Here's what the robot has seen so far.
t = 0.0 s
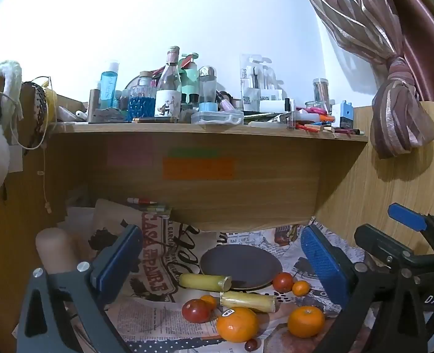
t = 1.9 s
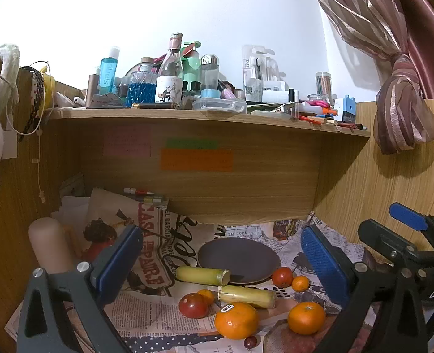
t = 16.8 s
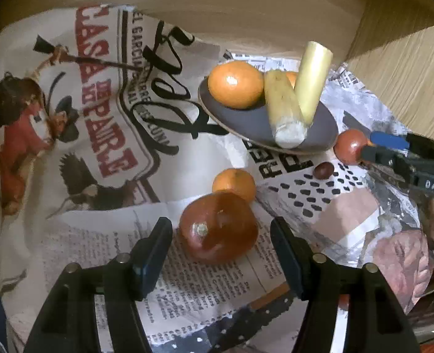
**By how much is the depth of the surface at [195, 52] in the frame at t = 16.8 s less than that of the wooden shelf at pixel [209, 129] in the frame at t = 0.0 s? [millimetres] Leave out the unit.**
73

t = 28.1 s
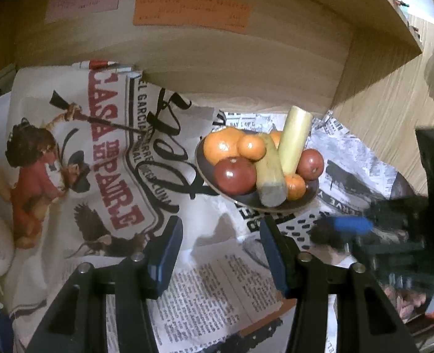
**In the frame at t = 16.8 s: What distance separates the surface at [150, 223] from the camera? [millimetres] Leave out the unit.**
135

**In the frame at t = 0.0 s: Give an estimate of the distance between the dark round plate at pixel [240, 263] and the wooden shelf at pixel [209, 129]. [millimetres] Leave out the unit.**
343

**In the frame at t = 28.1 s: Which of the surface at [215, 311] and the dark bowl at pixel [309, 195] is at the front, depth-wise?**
surface at [215, 311]

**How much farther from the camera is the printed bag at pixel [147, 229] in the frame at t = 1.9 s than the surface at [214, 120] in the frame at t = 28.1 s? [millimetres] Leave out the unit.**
59

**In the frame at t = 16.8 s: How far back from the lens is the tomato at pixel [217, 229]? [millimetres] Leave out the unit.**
104

